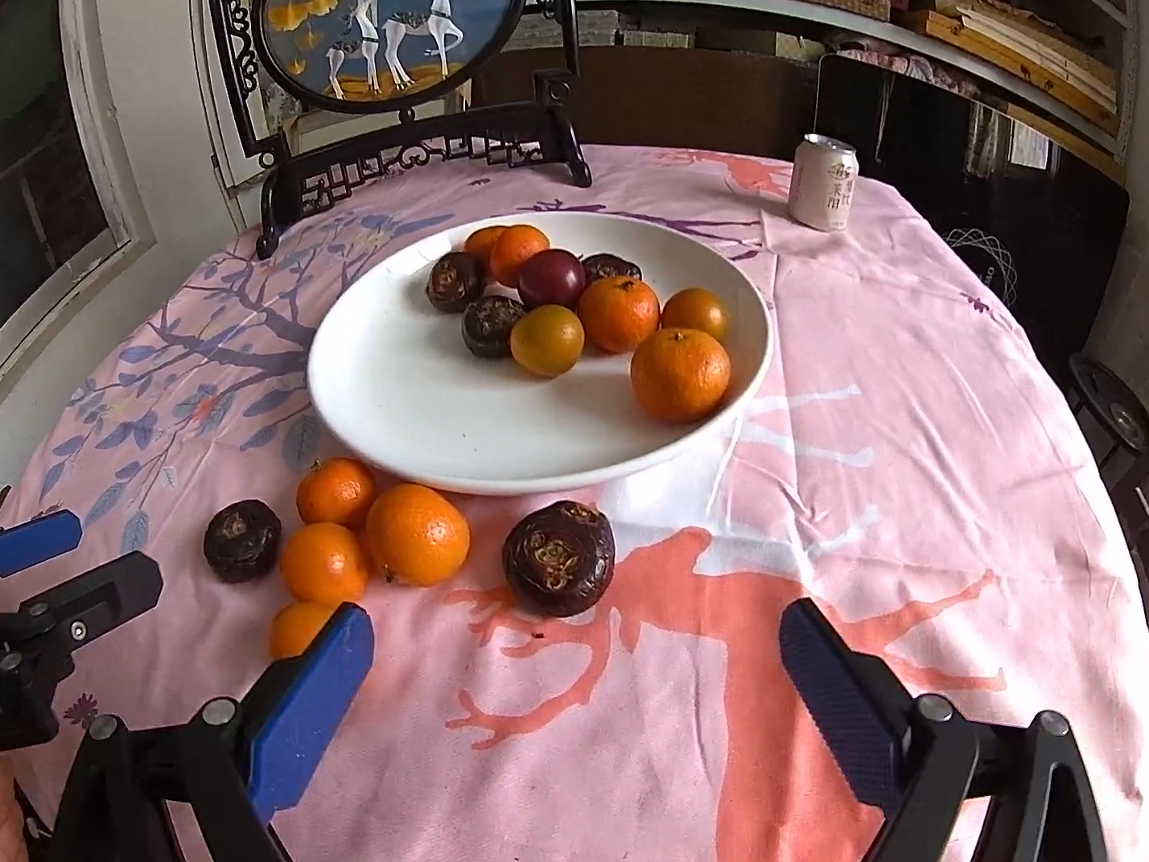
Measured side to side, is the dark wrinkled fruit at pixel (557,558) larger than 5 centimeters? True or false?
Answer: false
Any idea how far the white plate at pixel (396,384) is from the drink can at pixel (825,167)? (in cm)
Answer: 40.7
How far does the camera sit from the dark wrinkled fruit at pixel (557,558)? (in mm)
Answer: 173
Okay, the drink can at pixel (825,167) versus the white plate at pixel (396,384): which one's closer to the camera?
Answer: white plate
